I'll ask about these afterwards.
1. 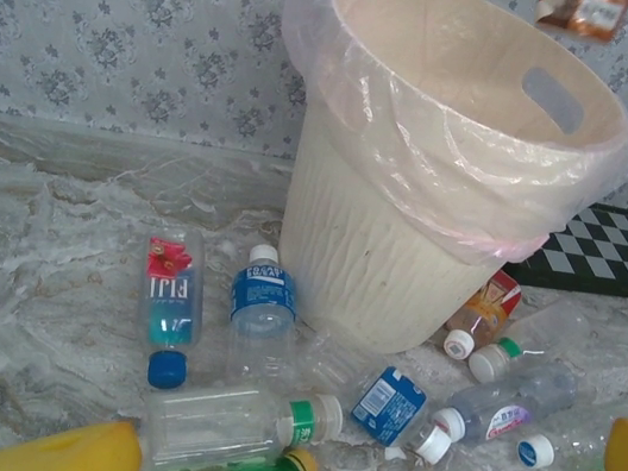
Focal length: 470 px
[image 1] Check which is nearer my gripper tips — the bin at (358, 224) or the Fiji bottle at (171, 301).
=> It's the bin.
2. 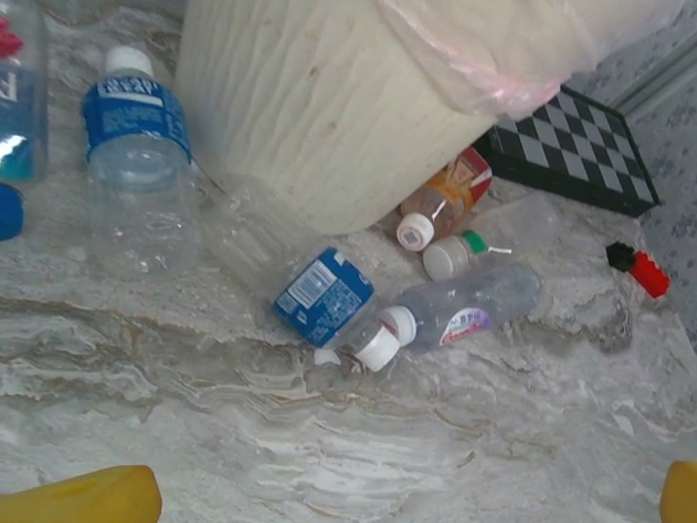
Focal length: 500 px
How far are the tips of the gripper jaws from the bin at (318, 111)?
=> The fingertips are 26 cm from the bin at (318, 111).
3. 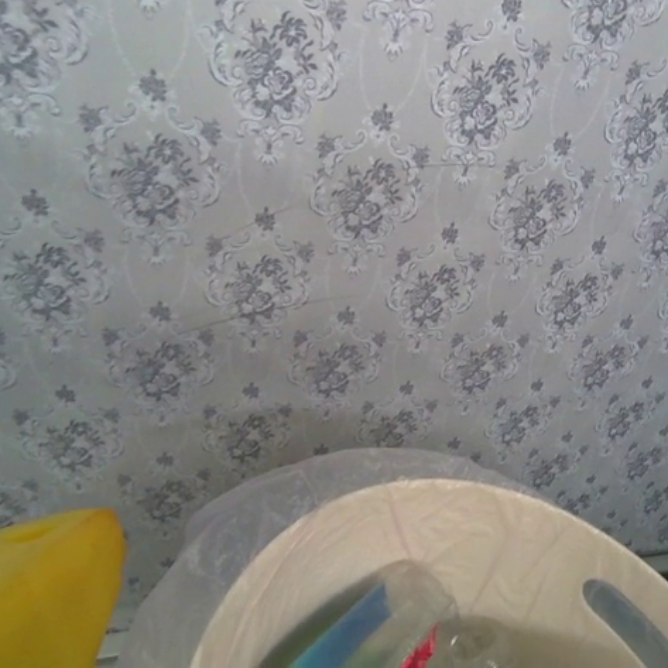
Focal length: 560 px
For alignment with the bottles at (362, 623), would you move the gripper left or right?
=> Left, no doubt.
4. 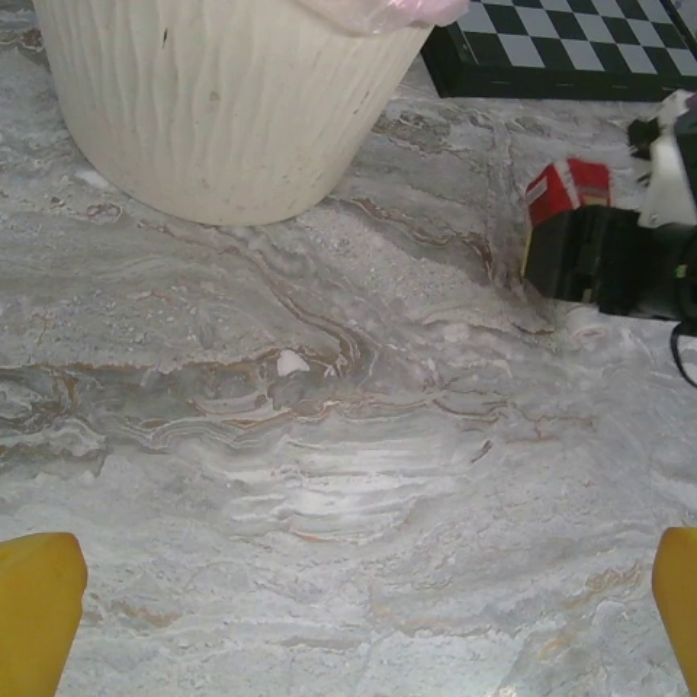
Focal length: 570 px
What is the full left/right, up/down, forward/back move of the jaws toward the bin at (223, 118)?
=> You'd move 8 cm left, 5 cm up and 25 cm forward.
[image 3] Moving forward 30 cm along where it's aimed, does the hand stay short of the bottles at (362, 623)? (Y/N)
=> N
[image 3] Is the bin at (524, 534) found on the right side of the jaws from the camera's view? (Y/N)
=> Y
